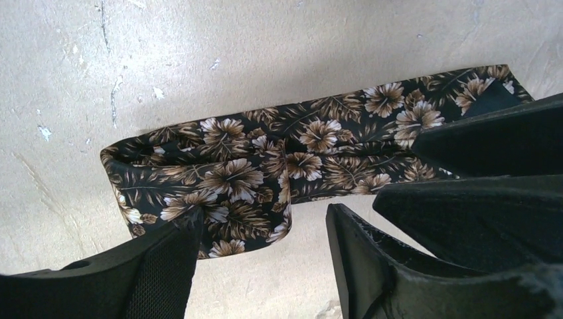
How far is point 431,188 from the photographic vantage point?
0.092 meters

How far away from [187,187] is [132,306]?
2.64 inches

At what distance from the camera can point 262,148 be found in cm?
17.2

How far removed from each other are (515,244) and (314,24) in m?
0.133

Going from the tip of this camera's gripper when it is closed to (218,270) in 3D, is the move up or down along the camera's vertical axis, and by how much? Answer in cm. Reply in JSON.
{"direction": "down", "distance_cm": 5.8}

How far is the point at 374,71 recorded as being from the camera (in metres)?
0.168

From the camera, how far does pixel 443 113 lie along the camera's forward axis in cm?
17.5

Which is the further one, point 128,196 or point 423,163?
point 423,163

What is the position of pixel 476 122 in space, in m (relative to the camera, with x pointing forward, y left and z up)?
(0.117, -0.079, 0.016)

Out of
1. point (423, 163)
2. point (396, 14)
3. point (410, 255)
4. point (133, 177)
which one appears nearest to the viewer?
point (410, 255)

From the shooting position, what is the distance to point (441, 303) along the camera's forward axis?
0.168 feet

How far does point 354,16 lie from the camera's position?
0.155m

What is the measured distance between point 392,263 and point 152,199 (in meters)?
0.113

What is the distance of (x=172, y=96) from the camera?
0.533 feet

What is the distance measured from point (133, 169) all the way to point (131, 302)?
0.075 meters

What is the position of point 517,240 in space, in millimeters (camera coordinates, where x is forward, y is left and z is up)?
(78, -64, -22)

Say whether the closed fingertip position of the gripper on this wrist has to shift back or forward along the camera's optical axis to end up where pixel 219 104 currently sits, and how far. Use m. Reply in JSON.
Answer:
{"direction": "forward", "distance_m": 0.019}

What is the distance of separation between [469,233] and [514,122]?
0.172 feet

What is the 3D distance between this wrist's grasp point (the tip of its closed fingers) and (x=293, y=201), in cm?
4.5

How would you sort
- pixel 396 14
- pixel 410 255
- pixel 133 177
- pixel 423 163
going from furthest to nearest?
pixel 423 163
pixel 396 14
pixel 133 177
pixel 410 255

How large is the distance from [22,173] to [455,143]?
9.48 inches

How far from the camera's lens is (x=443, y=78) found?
16.9 centimetres

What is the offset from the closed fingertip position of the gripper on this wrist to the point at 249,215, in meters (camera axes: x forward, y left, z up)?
(0.001, 0.011, -0.003)

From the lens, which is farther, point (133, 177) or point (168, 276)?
point (133, 177)

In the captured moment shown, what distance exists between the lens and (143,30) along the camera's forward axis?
14.8 cm

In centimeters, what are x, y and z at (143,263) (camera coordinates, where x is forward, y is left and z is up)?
(8.3, 4.2, -3.0)

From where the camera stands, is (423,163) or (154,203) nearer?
(154,203)
